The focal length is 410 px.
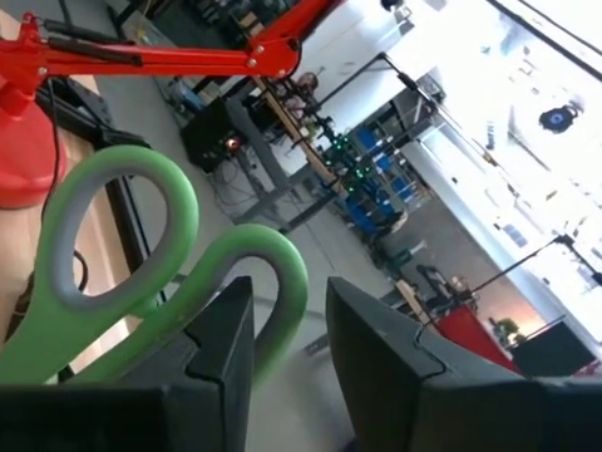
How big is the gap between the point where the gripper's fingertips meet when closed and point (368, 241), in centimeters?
489.3

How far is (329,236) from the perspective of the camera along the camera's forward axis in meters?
4.91

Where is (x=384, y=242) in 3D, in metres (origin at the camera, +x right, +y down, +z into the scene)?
(0.955, 0.195, 4.883)

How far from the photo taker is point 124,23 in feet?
12.76

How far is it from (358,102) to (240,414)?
15.325 feet

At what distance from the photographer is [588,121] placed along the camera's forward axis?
3926 millimetres

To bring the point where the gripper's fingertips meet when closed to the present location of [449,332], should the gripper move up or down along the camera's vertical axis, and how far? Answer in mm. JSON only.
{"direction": "down", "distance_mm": 621}

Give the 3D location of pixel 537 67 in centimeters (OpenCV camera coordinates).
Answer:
(223.0, -150.7, 407.6)

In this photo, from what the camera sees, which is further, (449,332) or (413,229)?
(413,229)

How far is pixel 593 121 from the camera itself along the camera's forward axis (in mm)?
3876

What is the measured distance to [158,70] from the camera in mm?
345

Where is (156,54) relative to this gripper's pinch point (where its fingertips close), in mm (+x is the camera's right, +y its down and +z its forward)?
(-123, -164, 226)

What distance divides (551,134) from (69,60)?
4.86 m

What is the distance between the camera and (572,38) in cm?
240.2

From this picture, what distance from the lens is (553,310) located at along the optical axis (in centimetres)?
426.8

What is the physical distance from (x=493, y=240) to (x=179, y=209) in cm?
492.5

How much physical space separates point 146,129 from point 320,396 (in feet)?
7.47

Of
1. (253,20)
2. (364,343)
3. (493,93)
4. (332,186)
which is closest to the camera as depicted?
(364,343)

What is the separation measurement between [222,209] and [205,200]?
231 millimetres

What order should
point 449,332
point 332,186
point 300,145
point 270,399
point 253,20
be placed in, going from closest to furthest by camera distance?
point 270,399, point 449,332, point 300,145, point 332,186, point 253,20

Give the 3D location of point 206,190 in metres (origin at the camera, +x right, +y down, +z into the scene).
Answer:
(-0.768, -0.289, 3.243)

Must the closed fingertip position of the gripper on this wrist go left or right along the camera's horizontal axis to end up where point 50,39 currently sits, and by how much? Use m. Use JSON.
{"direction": "left", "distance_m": 0.189}

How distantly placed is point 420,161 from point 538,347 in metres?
2.23

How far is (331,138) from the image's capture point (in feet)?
12.19

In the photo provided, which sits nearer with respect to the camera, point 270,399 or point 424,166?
point 270,399

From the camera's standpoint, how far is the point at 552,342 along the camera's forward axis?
3.71 m

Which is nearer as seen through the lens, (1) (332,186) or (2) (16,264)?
(2) (16,264)
